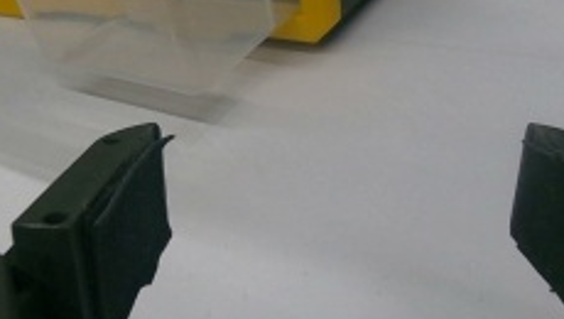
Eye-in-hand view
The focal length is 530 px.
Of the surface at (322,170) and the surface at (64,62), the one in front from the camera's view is the surface at (322,170).
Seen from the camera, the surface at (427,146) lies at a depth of 9.3 inches.
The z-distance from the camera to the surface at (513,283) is 6.8 inches.
